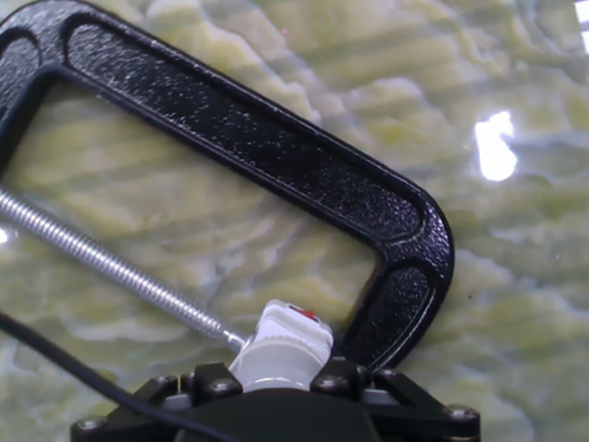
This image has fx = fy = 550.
Prompt: From the camera's point of view, how much farther is the surface at (61, 408) than the point at (274, 360), in metres?
Response: 0.100

Prompt: distance camera the point at (292, 324)
In metres, please.
Response: 0.299

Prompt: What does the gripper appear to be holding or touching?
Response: A small white object

Prompt: What is the distance between the point at (274, 360) and the point at (292, 324), measured point to point, in metres?
Response: 0.070

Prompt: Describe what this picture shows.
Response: A large black C-clamp with a silver threaded screw lies on a shiny green and cream marbled surface, with a black gripper and a small white object at the bottom of the view.

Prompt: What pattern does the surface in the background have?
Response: A marbled pattern

